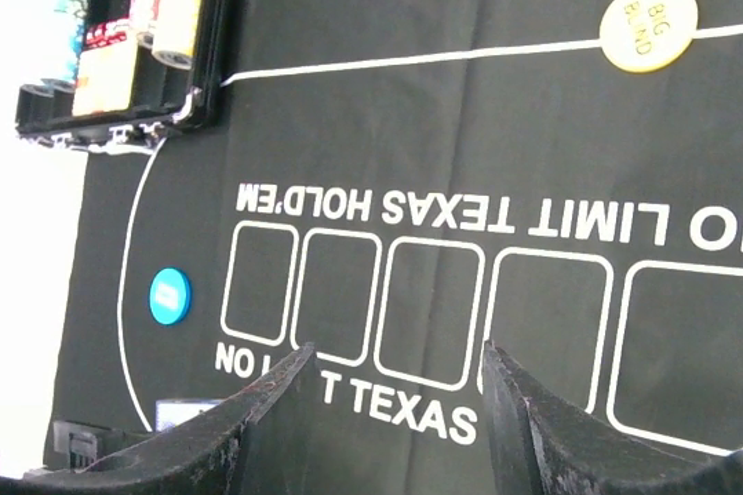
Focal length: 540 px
What distance along the pointing axis separates the jaws from the blue button? Answer in a sentence. The remaining forward travel before the fingers are even with the blue button is 230 mm.
Checking alignment with the blue button: does the arm go left or right? Answer in a sentence. The lateral correction needed for the blue button is to the left.
